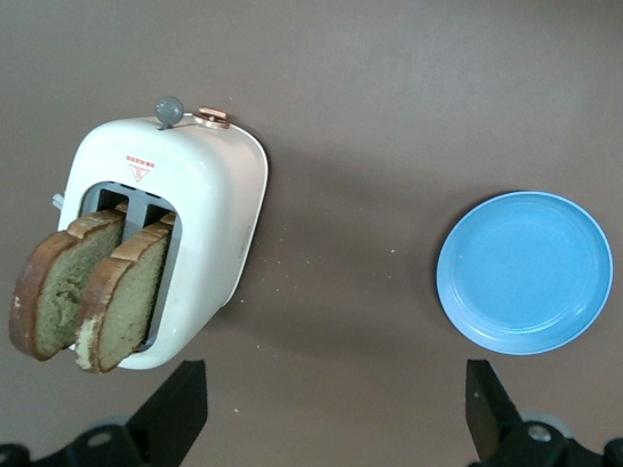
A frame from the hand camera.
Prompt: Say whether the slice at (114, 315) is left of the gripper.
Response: yes

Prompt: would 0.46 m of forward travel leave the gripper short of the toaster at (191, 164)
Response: no

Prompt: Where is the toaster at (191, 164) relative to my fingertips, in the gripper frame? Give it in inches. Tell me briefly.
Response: It's 5.2 in left, 2.9 in up and 7.9 in forward.

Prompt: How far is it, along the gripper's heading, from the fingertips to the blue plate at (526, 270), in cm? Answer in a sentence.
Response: Only counting the approach direction, the blue plate at (526, 270) is forward of the fingertip plane by 36.0 cm.

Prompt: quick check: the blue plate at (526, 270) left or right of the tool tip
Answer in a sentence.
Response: Relative to my fingers, the blue plate at (526, 270) is on my right.

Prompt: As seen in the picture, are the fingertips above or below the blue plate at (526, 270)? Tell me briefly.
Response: The fingertips appear below the blue plate at (526, 270) in the picture.

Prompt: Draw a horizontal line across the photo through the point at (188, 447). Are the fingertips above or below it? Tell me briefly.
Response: The fingertips appear above the point at (188, 447) in the photo.

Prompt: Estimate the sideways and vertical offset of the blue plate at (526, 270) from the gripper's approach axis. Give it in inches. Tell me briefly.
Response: It's 7.9 in right and 2.0 in down.

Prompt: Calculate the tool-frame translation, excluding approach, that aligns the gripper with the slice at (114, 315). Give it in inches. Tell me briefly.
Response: Go 6.9 in left and 1.4 in down.

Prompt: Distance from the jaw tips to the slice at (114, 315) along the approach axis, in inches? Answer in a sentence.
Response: The axial distance from the jaws to the slice at (114, 315) is 6.2 in.

